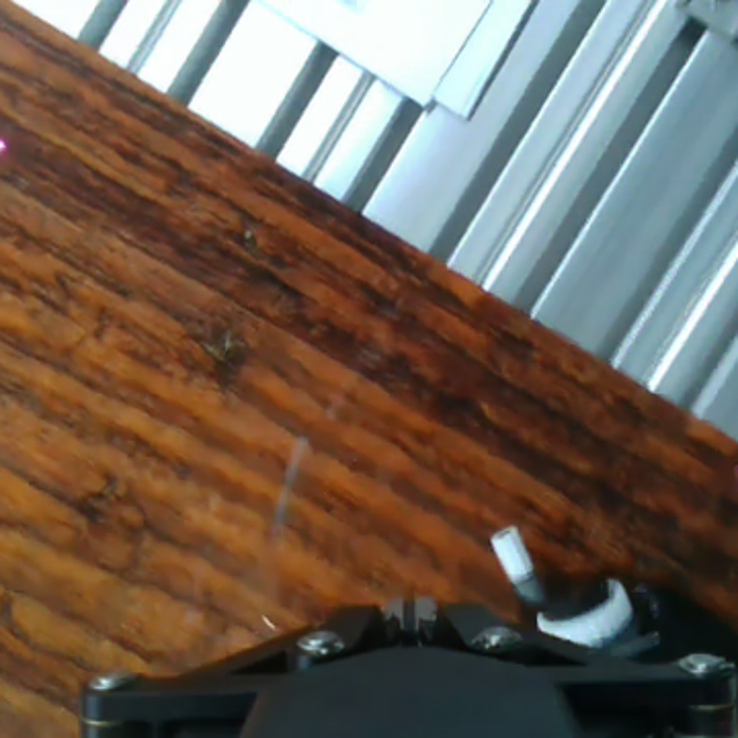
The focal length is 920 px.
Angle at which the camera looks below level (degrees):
87
